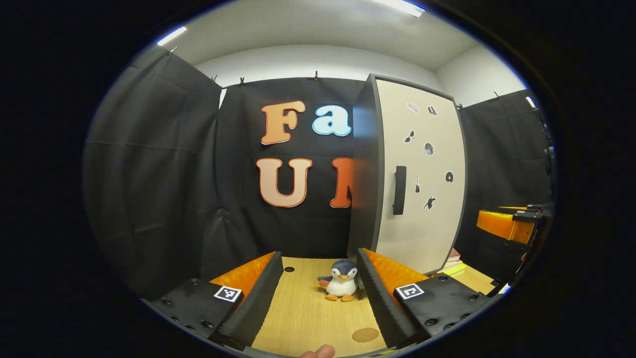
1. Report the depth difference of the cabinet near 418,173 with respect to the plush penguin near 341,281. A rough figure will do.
-9 centimeters
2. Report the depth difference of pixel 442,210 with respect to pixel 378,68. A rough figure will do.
-51 centimeters
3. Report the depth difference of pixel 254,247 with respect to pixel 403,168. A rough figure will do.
58 centimeters
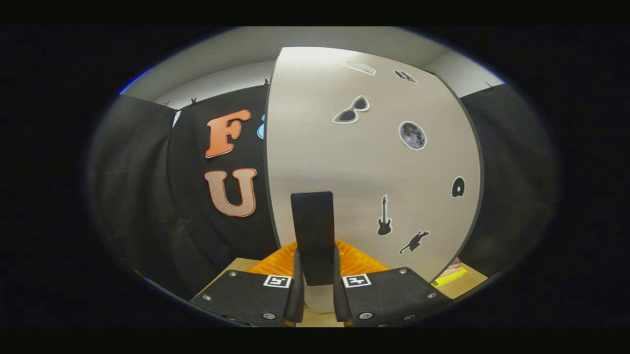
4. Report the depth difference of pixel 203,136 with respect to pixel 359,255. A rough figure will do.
49 centimeters
